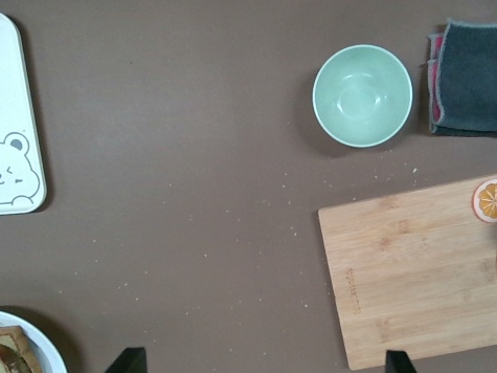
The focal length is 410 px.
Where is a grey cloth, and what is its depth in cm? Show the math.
Position in the image: (474, 84)
Edge pixels: (473, 135), (477, 25)
Apparent size = √((477 - 473)² + (135 - 25)²) = 110 px
Actual size ≈ 14.0 cm
Depth = focal length × actual size / apparent size = 410 × 14.0 / 110 = 52.2 cm
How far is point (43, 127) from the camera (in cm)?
56.0
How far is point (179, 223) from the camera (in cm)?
57.5
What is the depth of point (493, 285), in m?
0.561
